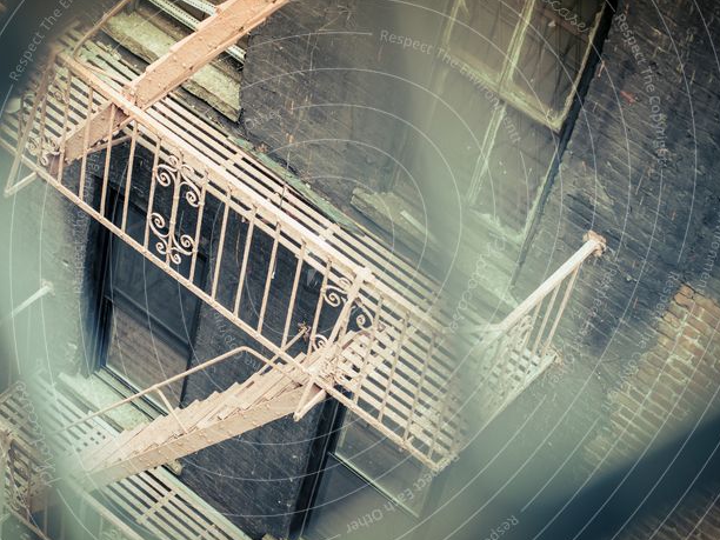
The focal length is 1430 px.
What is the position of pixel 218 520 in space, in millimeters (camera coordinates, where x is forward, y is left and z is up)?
(10060, 1003, -1773)

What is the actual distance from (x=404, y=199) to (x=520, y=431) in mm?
1554

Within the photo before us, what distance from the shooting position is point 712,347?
24.9 ft

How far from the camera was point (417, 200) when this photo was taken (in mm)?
8181

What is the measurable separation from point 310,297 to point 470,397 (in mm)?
1307

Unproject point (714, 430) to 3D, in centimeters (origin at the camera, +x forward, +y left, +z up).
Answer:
(785, -194, -87)

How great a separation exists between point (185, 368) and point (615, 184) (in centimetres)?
374

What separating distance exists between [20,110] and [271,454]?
281 centimetres

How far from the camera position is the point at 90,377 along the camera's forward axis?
1042 cm

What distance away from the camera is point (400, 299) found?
7571 millimetres

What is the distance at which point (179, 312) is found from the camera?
9708 mm

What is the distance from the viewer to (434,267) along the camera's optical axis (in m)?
8.24

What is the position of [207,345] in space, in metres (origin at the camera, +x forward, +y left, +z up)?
(9.45, 1.01, -0.50)

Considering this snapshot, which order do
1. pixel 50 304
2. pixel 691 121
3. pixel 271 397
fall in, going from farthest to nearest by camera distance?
pixel 50 304 > pixel 271 397 > pixel 691 121

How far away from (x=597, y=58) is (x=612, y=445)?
7.85 ft

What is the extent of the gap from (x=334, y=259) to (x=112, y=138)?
1.64m

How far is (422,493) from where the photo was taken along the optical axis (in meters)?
9.25

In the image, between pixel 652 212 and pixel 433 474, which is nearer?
pixel 652 212

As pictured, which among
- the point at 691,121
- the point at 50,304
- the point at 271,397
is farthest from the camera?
the point at 50,304

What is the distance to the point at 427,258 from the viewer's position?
823 cm

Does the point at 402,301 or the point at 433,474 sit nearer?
the point at 402,301

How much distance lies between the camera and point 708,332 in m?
7.56

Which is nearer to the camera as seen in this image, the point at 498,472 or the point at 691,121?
the point at 691,121
